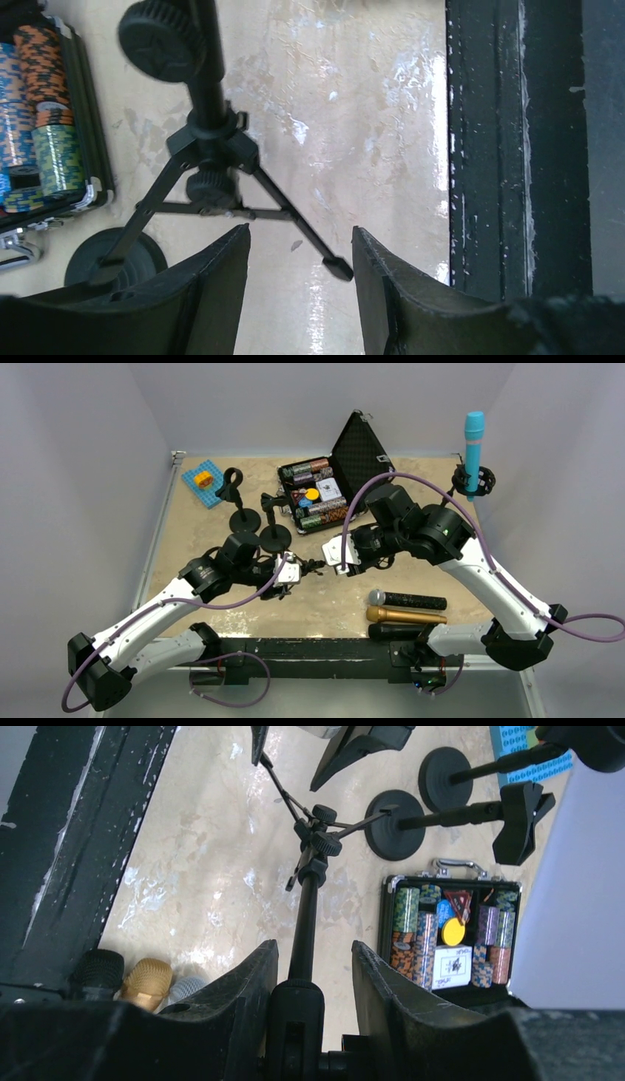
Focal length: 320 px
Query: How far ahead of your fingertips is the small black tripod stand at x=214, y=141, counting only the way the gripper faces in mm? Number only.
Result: 20
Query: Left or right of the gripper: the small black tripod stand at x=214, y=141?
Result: left
